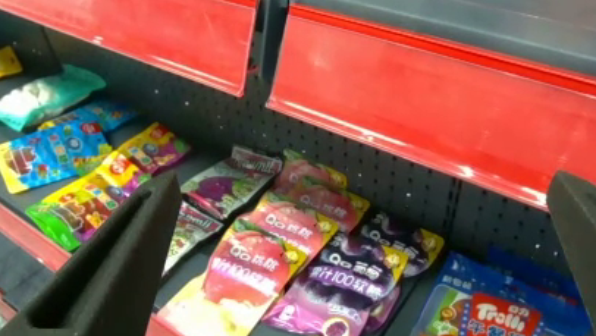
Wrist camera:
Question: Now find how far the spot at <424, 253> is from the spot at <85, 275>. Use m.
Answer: 0.566 metres.

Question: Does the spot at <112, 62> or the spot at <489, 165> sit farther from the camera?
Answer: The spot at <112, 62>.

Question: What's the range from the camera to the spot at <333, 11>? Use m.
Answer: 0.183 metres.

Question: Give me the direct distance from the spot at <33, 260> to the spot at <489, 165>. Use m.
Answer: 1.281 metres.

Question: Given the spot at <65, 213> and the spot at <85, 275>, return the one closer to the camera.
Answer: The spot at <85, 275>.

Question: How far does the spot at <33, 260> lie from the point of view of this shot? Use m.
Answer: 1.203 metres.

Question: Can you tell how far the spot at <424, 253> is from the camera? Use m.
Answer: 0.609 metres.

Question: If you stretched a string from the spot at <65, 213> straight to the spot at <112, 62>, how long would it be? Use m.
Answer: 0.343 metres.

